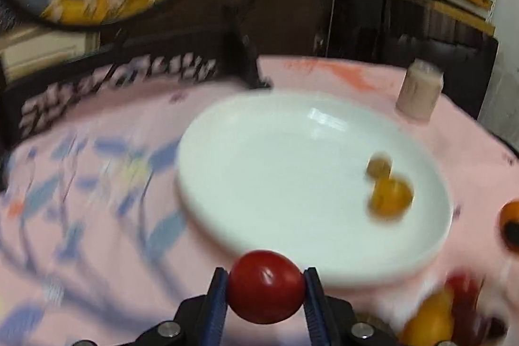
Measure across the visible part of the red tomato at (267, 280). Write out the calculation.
Actual span ≈ 2.9 cm
Edge pixels: (259, 324), (273, 252)
Span in the image = √((273 − 259)² + (324 − 252)²) = 73 px
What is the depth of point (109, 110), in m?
0.340
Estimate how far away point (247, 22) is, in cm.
93.4
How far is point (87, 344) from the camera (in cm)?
6.3
